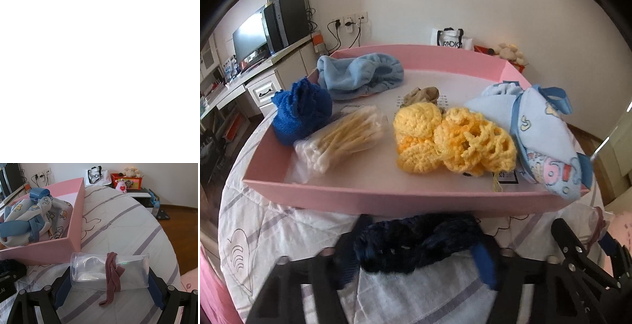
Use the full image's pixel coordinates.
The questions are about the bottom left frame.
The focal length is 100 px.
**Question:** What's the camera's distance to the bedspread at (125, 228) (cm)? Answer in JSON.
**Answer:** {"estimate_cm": 15.7}

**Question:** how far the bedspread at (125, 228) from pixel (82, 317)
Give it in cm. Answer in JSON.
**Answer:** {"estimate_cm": 14.3}

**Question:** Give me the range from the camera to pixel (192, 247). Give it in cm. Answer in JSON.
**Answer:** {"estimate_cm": 90.4}

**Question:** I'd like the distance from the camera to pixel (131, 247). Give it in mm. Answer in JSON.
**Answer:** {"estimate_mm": 133}

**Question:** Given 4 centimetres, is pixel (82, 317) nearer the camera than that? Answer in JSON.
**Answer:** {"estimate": false}

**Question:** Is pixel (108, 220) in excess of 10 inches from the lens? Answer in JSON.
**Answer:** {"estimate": false}

